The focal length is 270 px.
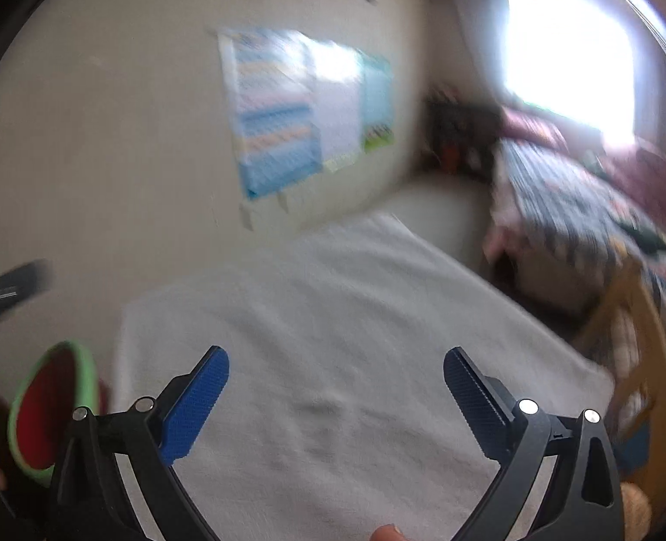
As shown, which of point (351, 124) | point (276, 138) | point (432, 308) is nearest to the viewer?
point (432, 308)

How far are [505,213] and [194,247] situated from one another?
79.8 centimetres

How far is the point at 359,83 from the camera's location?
108.9 cm

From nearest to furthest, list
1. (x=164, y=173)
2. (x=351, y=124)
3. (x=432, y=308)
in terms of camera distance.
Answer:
(x=432, y=308), (x=164, y=173), (x=351, y=124)

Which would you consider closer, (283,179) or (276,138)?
(276,138)

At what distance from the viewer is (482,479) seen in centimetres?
14.4

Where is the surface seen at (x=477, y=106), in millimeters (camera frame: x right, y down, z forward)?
(1319, -1521, 1818)

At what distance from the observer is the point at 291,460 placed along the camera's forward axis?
0.179 meters

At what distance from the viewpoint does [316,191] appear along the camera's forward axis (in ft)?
3.636

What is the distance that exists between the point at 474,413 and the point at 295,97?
1026 millimetres

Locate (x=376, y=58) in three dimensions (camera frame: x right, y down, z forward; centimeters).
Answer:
(23.8, -119.7, 112.7)

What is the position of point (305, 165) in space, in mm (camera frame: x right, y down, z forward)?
(-109, -419, 997)

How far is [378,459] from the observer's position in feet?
0.580

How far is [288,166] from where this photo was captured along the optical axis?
3.017 feet

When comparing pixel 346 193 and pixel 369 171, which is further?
pixel 369 171

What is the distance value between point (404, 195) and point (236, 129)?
1.374 meters

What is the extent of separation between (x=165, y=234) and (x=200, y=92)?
1.320 feet

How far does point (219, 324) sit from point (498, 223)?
20.75 inches

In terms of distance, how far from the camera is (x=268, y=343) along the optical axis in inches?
11.31

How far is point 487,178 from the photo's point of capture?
202.9 cm

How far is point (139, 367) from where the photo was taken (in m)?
0.253

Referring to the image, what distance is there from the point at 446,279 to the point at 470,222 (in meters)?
1.330

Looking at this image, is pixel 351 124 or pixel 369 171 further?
pixel 369 171
